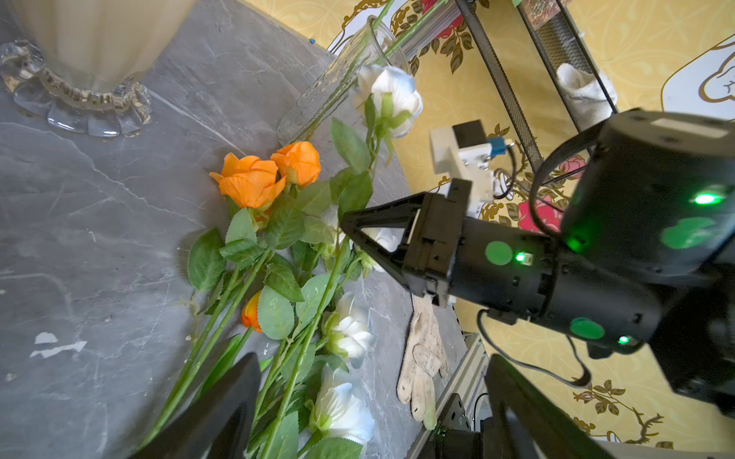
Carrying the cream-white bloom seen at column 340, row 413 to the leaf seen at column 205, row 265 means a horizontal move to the left in the frame.
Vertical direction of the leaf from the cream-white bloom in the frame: up
